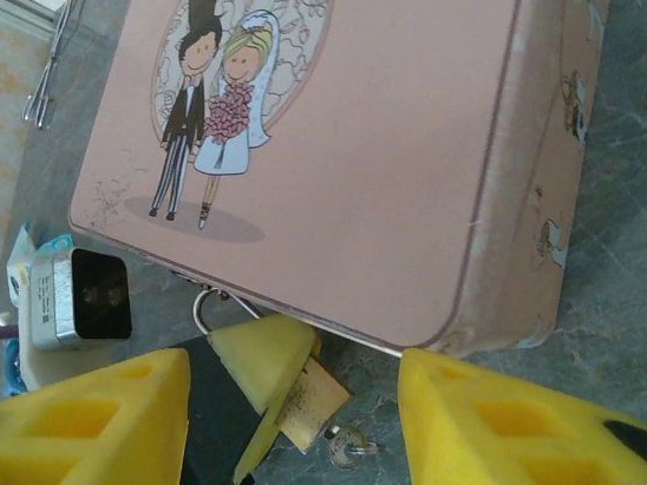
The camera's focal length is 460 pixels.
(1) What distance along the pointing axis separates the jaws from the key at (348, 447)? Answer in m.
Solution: Roughly 0.071 metres ahead of the tips.
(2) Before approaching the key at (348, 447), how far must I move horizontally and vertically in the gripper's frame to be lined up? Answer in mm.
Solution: You'd move 25 millimetres right and 123 millimetres down.
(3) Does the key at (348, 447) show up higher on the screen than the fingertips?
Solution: No.
